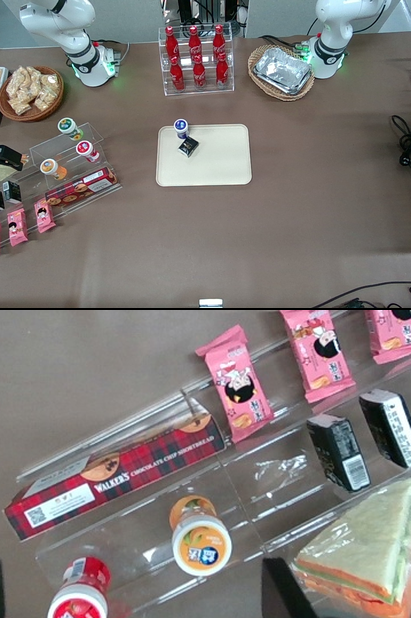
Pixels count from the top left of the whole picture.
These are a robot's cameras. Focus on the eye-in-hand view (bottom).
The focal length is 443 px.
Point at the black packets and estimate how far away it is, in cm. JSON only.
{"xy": [392, 426], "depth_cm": 43.3}
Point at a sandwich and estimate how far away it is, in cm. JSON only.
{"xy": [372, 552], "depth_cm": 35.8}
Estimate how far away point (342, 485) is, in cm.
44.3
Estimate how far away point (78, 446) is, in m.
0.561
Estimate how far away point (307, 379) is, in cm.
50.4
